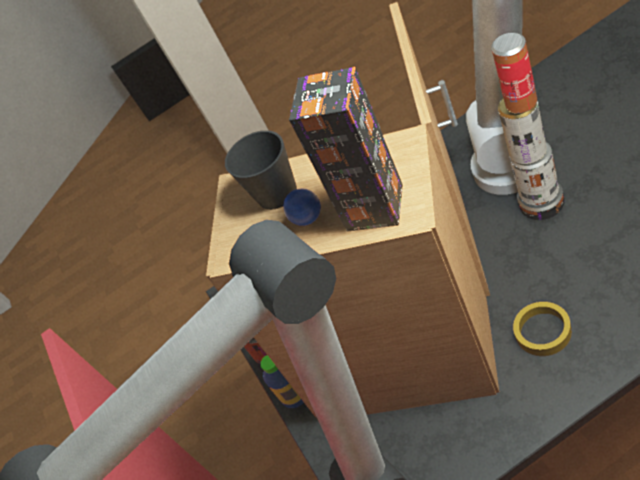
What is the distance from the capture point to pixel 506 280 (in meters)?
1.49

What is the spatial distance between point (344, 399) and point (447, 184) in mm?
397

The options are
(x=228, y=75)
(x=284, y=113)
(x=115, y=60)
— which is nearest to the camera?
(x=228, y=75)

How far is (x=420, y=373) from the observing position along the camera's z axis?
1307 mm

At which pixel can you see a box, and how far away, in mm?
(347, 149), 953 mm

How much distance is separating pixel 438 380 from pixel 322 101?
1.922 feet

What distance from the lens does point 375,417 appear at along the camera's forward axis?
1409mm

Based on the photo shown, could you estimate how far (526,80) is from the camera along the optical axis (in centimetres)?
130.6

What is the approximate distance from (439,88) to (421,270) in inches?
19.26

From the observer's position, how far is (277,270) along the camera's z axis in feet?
2.78

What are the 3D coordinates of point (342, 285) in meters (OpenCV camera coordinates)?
(0.031, 0.063, 1.126)

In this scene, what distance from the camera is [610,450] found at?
2.07m

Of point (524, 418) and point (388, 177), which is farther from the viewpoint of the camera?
point (524, 418)

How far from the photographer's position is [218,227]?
1.17 metres

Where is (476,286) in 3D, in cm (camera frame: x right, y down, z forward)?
(26.2, 7.8, 136.0)

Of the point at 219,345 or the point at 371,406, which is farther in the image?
the point at 371,406

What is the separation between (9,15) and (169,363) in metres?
2.81

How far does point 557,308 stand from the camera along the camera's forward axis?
1.39 metres
